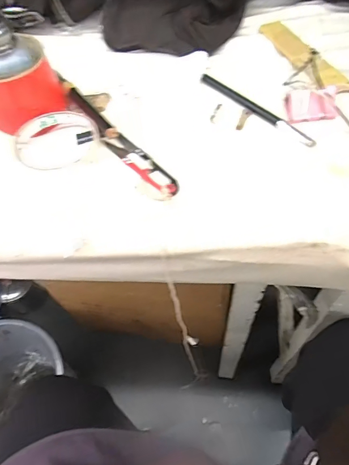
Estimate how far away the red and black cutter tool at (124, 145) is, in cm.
38.6
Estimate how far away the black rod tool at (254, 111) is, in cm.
40.9
